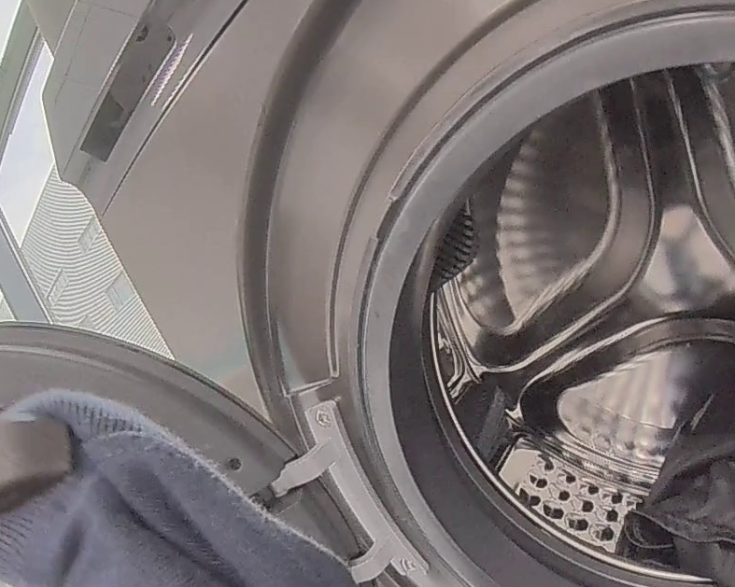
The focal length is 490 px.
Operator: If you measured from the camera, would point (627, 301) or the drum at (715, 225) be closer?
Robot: drum at (715, 225)
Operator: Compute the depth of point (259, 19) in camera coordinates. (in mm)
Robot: 197
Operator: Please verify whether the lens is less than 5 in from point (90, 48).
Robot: No.
